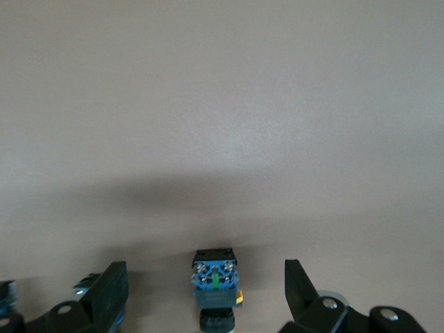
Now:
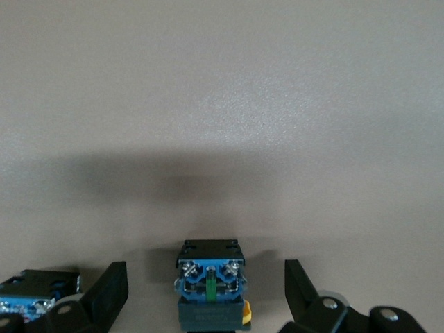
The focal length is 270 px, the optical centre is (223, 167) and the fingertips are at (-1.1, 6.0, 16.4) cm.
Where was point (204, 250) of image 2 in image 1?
[210, 255]
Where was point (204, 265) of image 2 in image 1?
[210, 265]
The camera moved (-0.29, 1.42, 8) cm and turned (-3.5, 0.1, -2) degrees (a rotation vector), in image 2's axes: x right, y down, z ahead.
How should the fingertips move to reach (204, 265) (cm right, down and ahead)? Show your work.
Same point in image 1: (210, 265)
Lens distortion: small
Corrected for the turn = (210, 265) rotated by (3.5, -0.1, 2) degrees = (207, 246)
Disparity in y = 246 - 265 = -19 px
Pixels from centre = 246 - 167 = 79 px
Depth = (focal length · move down - pixels from centre · move ahead) / disparity = (270 · 1.42 - 79 · 8) / (-19) = (383.4 - 632) / (-19) = -248.6 / (-19) = 13.1 cm
Right of the camera = (x - centre x) · depth / focal length = (204 - 223) · 13.1 / 270 = -0.9 cm
Down from the camera = (y - centre y) · depth / focal length = (265 - 167) · 13.1 / 270 = 4.8 cm
From the fingertips = (right, down, depth) - fingertips = (-0.9, 4.8, 13.1) - (-1.1, 6.0, 16.4) = (0.2, -1.2, -3.3) cm
Is that point where the fingertips would close? maybe
